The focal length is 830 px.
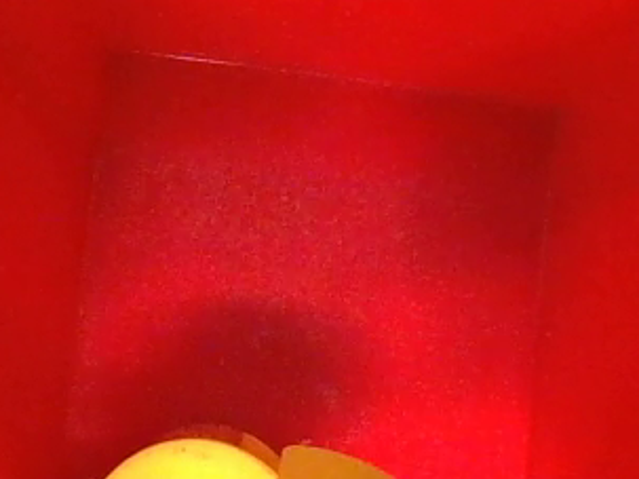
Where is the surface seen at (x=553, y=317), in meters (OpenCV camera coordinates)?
(0.049, 0.016, 0.168)

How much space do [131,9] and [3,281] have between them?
58mm

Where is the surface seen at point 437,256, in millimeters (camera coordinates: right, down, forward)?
(26, 4, 178)

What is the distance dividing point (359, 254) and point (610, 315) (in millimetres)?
57

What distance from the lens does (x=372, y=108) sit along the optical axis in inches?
7.15

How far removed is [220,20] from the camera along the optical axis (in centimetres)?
15.8

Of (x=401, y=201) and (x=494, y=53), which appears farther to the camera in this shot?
(x=401, y=201)

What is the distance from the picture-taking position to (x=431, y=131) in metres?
0.182

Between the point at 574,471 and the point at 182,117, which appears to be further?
the point at 182,117

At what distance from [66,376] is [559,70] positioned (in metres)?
0.114

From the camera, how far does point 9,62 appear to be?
0.125m

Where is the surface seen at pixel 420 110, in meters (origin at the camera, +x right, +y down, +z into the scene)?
(0.022, -0.028, 0.182)

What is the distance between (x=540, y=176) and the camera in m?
0.181

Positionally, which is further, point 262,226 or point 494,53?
point 262,226

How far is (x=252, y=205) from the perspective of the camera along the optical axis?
177 mm

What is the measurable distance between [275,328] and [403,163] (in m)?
0.045

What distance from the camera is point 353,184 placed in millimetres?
179

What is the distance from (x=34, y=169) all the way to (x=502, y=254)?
0.096 meters

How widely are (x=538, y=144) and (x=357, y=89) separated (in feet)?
0.137

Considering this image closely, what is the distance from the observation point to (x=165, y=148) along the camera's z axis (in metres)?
0.177

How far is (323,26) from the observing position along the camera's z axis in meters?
0.155
